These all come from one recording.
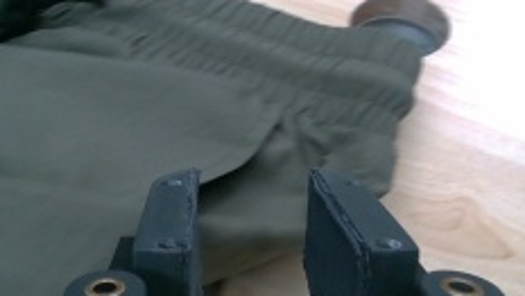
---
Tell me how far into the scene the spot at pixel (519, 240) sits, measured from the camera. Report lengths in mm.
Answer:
It's about 196 mm away.
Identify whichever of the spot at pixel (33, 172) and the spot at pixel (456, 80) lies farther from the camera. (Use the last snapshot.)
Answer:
Looks like the spot at pixel (456, 80).
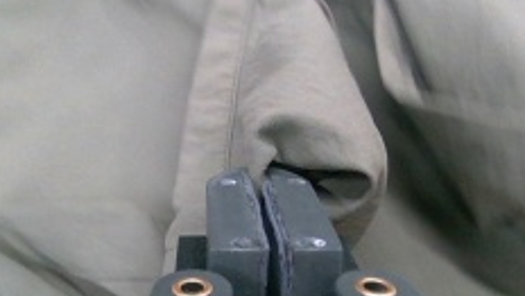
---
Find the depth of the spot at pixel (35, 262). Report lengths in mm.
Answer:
Its depth is about 159 mm.
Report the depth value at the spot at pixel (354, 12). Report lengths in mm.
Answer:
About 205 mm.
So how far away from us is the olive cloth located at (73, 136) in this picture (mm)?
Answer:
184 mm or so.
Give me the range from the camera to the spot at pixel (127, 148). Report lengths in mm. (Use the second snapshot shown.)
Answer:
Its depth is about 181 mm.
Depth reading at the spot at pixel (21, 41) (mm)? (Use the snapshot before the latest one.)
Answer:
Depth: 254 mm.
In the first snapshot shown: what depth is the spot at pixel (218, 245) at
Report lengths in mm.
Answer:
It's roughly 178 mm from the lens.
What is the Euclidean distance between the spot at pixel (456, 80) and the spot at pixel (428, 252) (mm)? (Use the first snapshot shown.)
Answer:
They're about 91 mm apart.
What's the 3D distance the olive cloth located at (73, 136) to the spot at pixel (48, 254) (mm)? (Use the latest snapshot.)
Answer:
Estimated: 47 mm.
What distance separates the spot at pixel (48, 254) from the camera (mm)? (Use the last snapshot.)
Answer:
Depth: 159 mm.
